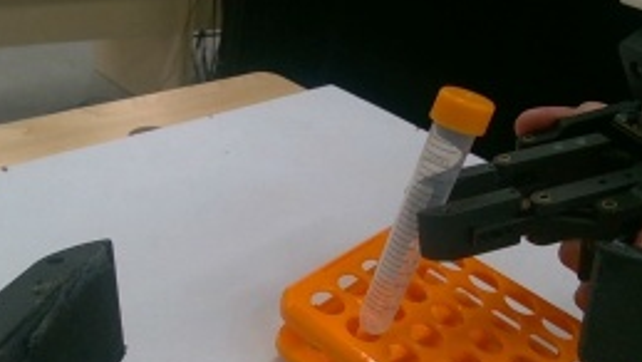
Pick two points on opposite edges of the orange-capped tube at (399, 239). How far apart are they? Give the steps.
True size ≈ 11.0 cm
Edge pixels: (359, 323), (472, 91)
Size in the image = sqrt((472 - 359)^2 + (323 - 91)^2) = 258 px
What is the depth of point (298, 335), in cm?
27.6
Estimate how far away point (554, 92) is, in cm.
105.3
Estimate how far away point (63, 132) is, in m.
0.480
